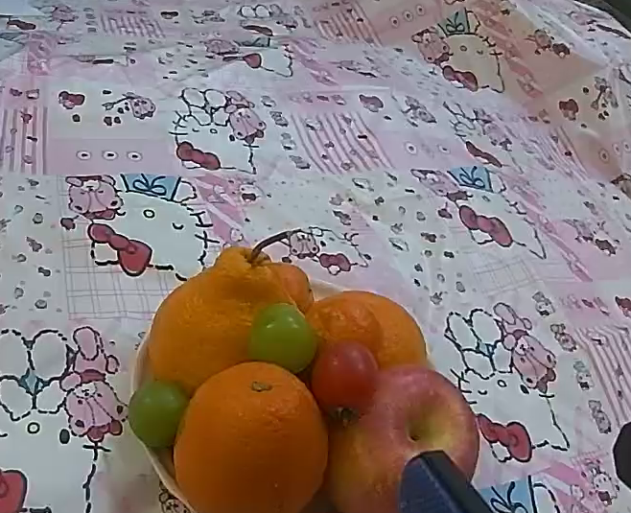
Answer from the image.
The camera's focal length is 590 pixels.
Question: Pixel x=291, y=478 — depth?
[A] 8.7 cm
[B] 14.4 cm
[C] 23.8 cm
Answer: C

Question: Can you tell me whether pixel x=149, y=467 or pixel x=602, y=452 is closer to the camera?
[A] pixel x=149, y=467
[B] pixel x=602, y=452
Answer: A

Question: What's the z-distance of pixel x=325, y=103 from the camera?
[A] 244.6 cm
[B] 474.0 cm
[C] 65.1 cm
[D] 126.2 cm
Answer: C

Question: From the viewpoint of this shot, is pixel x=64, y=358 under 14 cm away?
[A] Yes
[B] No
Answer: B

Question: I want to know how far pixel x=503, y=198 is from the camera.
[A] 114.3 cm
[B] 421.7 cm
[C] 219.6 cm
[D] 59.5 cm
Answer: D

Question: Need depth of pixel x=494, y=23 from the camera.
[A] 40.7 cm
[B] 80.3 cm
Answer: B

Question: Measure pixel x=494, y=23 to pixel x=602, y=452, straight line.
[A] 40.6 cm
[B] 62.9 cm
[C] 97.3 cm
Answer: B

